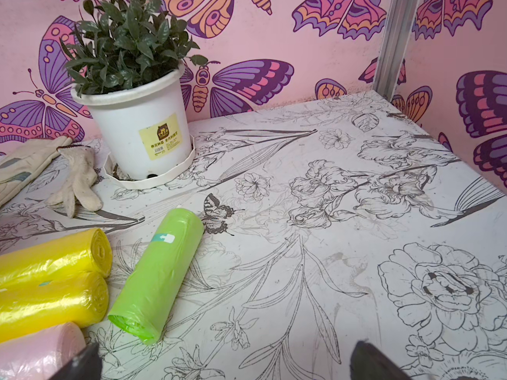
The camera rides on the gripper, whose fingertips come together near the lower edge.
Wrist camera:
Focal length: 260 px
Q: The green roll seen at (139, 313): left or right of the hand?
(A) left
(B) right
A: A
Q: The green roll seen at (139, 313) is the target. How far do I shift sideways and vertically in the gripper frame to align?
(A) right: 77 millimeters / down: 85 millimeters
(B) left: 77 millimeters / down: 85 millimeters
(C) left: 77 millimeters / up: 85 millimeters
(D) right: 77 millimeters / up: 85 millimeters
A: B
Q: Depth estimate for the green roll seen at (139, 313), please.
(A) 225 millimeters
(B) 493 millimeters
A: A
